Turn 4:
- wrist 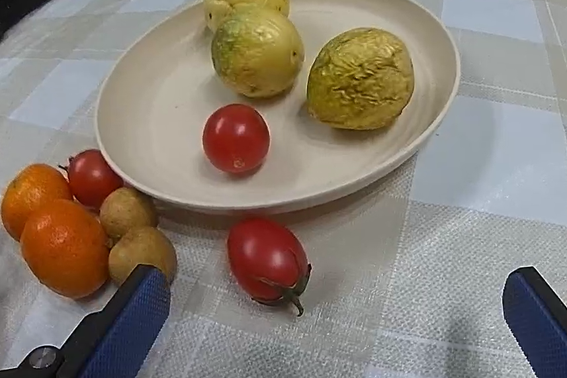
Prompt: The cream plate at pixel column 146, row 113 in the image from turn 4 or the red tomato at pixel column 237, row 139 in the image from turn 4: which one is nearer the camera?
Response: The red tomato.

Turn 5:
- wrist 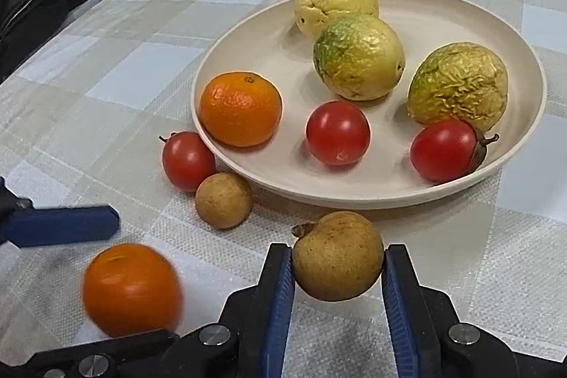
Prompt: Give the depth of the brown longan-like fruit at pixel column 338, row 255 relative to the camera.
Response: 10.9 centimeters.

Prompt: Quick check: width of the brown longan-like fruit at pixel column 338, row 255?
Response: 2.6 centimeters.

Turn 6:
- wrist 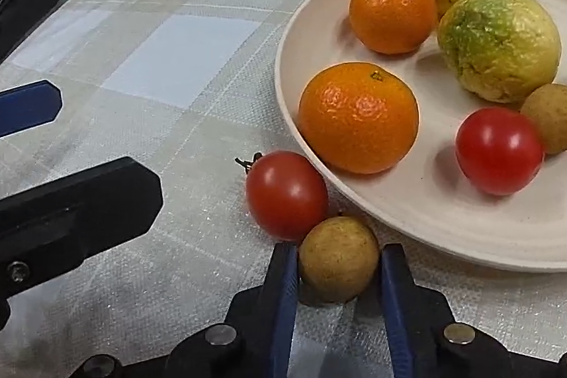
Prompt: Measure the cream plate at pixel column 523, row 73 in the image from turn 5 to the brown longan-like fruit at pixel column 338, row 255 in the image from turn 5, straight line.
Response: 16.6 centimeters.

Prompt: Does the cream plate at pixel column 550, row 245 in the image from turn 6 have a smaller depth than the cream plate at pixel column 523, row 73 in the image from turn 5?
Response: Yes.

